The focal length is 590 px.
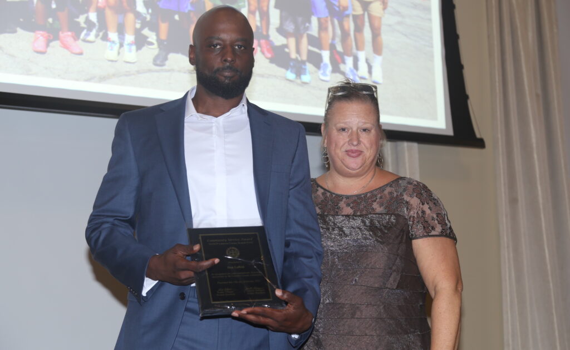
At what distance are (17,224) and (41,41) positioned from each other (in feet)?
3.13

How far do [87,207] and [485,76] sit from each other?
346 cm

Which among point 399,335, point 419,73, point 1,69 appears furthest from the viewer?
point 419,73

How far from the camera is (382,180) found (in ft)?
7.54

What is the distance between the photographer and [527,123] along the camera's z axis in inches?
190

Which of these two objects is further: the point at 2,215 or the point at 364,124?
the point at 2,215

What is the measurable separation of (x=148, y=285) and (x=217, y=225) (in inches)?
10.2

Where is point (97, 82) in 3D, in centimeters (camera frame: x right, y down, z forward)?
(-100, -49, 316)

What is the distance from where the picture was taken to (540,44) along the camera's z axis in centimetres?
501

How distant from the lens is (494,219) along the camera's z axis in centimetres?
494

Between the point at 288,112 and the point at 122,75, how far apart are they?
1.02 metres

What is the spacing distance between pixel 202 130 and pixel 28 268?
1728 millimetres

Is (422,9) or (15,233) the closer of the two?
(15,233)

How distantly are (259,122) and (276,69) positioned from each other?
1.80 meters

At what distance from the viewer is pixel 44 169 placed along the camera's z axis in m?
3.20

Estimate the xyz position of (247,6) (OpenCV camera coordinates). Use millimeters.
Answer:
(-230, -1030, 3637)

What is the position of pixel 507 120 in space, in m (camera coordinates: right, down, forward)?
(1.82, -0.45, 4.84)

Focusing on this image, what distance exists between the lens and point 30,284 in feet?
10.2

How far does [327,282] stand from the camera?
2150 mm

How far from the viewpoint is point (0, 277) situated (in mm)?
3025

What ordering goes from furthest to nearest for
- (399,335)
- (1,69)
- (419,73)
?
(419,73) → (1,69) → (399,335)

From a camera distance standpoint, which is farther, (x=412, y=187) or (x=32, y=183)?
(x=32, y=183)

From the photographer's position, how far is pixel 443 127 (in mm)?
4344
